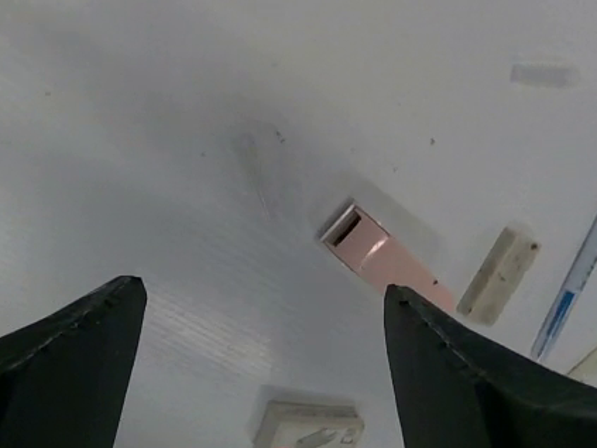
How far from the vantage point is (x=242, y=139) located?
24.0cm

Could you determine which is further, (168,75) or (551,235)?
(551,235)

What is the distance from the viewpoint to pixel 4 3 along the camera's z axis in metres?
0.195

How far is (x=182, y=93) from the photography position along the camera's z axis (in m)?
0.225

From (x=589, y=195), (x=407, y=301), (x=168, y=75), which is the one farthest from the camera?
(x=589, y=195)

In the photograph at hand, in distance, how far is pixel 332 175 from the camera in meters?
0.260

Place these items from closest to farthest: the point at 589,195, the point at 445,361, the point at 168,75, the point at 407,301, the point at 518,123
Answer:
1. the point at 445,361
2. the point at 407,301
3. the point at 168,75
4. the point at 518,123
5. the point at 589,195

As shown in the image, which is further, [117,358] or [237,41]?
[237,41]

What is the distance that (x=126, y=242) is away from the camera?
0.239 m

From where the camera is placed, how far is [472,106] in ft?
0.891

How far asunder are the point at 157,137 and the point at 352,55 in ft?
0.299

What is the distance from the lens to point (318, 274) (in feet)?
0.906

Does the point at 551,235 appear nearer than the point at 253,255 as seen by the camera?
No

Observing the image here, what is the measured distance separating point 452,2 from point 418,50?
25 millimetres

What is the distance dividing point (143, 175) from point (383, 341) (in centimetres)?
15.8

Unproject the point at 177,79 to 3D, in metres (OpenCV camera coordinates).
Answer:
(-0.049, -0.058, 0.223)

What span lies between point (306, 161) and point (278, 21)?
0.061 m

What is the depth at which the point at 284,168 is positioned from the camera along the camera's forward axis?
9.89 inches

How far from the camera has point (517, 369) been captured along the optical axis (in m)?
0.087

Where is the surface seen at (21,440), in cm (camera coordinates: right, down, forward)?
(-4.2, 3.3, 8.1)

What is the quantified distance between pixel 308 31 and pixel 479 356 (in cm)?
17.6

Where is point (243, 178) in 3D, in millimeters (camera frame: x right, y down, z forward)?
(-25, -20, 247)

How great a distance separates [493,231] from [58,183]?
8.62 inches
